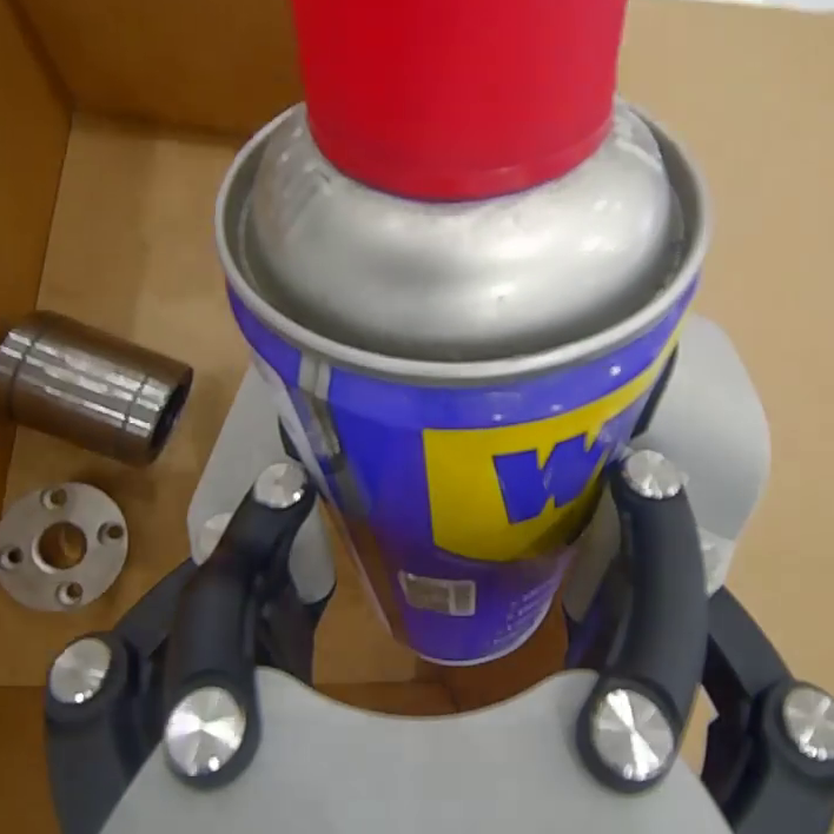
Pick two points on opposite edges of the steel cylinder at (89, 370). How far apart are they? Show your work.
True size ≈ 4.7 cm
Edge pixels: (63, 439), (105, 332)
Size in the image = √((105 - 63)² + (439 - 332)²) = 115 px
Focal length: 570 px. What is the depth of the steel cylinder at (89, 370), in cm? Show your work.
Distance from the camera = focal length × true size / size in the image = 570 × 4.7 / 115 = 23.3 cm
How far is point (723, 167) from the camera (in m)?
0.195
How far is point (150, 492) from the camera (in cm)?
27.7
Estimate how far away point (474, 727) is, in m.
0.061
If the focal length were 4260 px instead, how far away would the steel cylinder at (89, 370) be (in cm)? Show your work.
Distance from the camera = focal length × true size / size in the image = 4260 × 4.7 / 115 = 174.1 cm
